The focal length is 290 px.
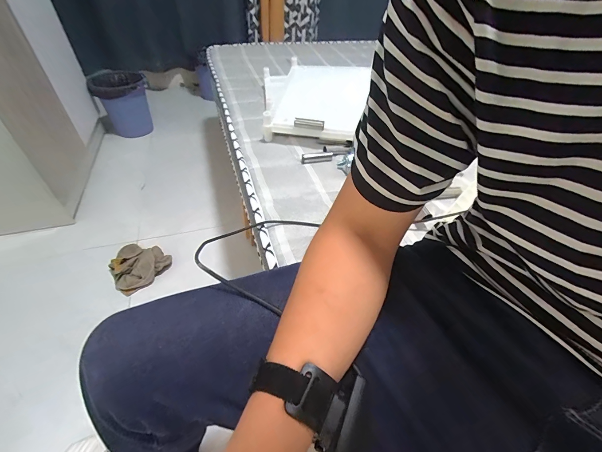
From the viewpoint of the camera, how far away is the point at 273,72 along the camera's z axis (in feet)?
3.900

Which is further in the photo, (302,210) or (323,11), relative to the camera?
(323,11)

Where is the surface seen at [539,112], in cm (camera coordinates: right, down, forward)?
(14.3, -6.8, 17.2)

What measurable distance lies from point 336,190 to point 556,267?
0.437 m

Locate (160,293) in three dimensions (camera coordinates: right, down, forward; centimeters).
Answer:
(-46.0, 22.2, 93.7)

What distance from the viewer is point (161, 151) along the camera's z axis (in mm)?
1612

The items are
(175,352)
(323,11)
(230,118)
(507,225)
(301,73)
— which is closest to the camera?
(507,225)

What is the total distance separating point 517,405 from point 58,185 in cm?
188.6

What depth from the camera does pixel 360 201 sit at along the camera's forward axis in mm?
267

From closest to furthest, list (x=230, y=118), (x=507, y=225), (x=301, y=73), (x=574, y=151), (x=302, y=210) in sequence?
1. (x=574, y=151)
2. (x=507, y=225)
3. (x=302, y=210)
4. (x=230, y=118)
5. (x=301, y=73)

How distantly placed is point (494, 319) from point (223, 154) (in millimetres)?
1086

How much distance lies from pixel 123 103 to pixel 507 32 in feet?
5.562

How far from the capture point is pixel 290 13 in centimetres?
179.3

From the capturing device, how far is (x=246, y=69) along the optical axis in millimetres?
1111

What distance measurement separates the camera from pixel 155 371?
25.7cm

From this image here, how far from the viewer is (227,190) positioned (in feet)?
3.684

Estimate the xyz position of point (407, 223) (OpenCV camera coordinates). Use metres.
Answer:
(0.103, -0.002, 0.278)

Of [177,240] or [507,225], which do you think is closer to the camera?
[507,225]

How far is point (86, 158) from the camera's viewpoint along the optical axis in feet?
4.454

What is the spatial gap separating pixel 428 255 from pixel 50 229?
51.99 inches

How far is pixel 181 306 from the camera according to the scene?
0.295 m

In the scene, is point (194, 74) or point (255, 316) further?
point (194, 74)

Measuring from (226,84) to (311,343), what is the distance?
38.45 inches
